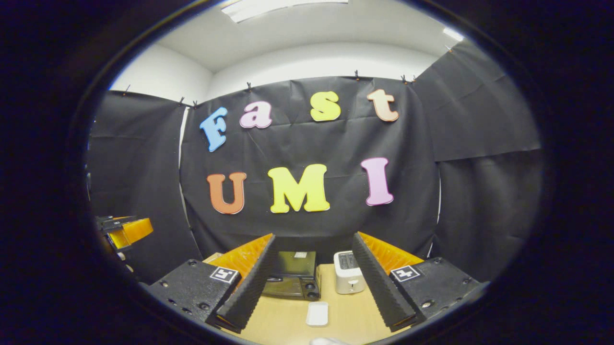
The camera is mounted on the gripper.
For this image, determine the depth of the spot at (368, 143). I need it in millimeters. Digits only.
864
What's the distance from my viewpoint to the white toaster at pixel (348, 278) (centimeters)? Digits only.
43.2
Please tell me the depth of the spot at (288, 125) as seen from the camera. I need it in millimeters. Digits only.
920
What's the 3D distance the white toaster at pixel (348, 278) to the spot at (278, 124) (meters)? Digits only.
0.998
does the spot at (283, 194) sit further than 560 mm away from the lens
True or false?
True
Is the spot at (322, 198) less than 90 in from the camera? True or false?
True
